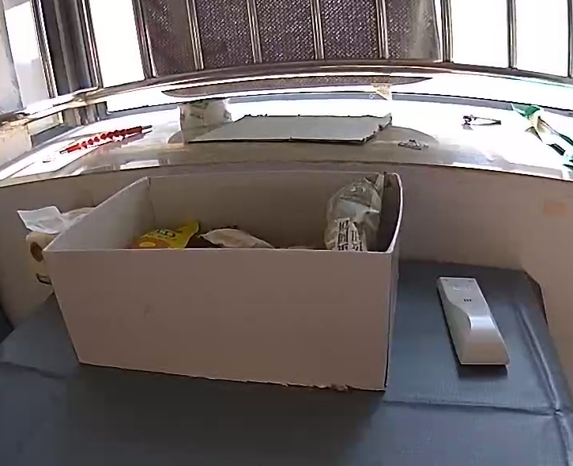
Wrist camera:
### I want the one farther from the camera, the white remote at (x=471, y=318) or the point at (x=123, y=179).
The point at (x=123, y=179)

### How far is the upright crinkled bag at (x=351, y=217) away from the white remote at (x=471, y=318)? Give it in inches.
5.4 inches

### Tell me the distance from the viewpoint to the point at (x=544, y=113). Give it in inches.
30.3 inches

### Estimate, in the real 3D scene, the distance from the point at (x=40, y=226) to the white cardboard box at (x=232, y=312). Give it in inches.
13.0 inches

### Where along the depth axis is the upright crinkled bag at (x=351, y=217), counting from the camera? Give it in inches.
16.8 inches

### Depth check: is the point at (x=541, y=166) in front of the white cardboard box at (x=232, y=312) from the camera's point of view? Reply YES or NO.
NO

